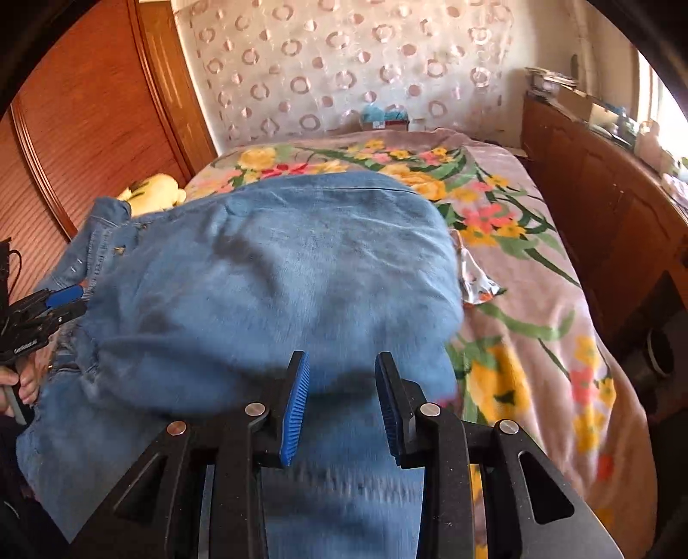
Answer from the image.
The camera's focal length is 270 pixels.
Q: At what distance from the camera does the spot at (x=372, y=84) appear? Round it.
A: 53 in
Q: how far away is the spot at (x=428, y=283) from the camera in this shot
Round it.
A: 6 in
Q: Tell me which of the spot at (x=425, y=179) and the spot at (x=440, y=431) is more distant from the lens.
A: the spot at (x=425, y=179)
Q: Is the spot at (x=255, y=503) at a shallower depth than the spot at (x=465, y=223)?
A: yes
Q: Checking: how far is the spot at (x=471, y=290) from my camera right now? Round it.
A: 17 in
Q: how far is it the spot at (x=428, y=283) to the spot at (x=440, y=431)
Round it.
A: 4 in
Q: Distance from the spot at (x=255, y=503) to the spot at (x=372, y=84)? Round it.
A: 76 in
